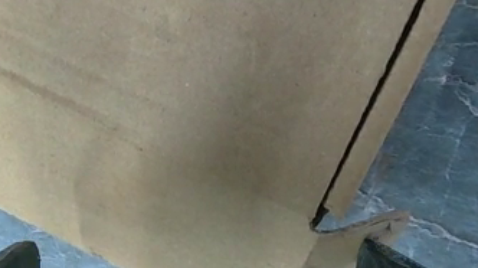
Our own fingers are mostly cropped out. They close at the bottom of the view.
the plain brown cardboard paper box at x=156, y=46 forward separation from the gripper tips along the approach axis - 2.7 cm
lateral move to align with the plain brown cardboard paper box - left 0.8 cm
